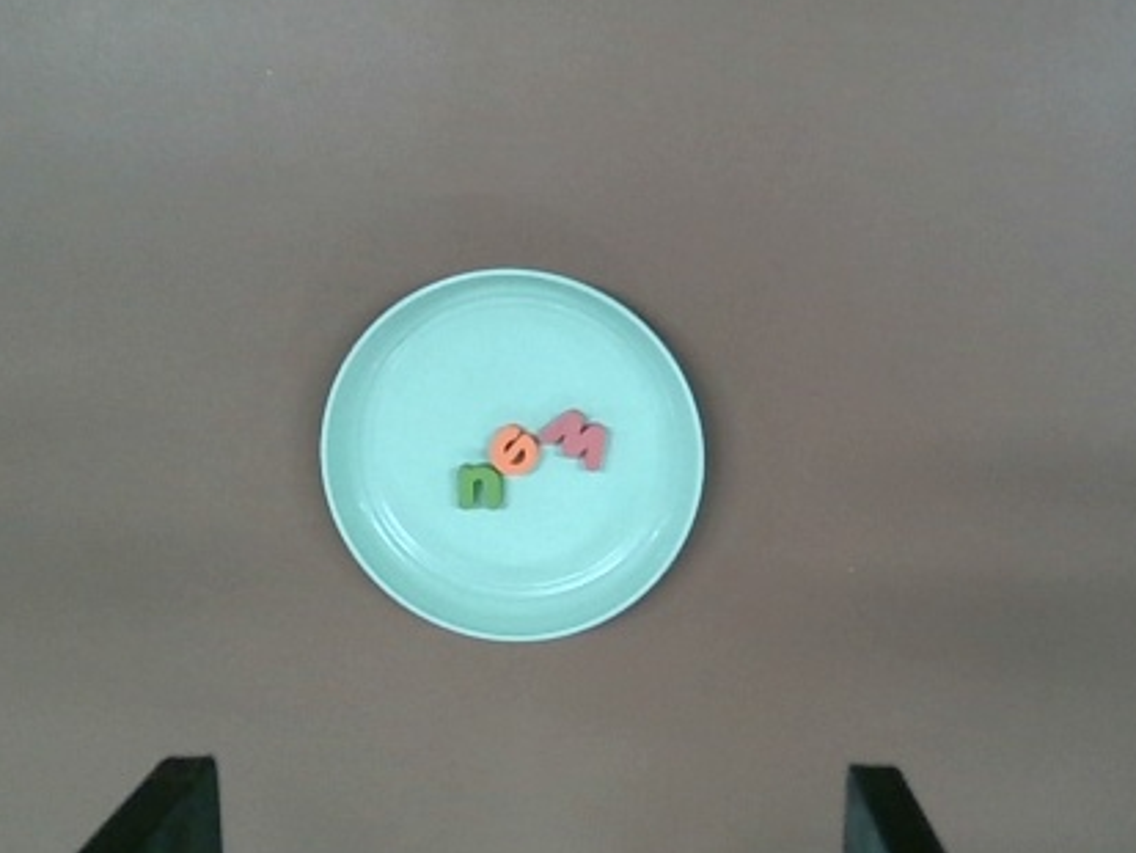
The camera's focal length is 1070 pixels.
Set the gripper width for the blue plate @ (479, 353): how wide is it?
[a] 68.8cm
[b] 19.9cm
[c] 128.1cm
[d] 37.0cm
-> b
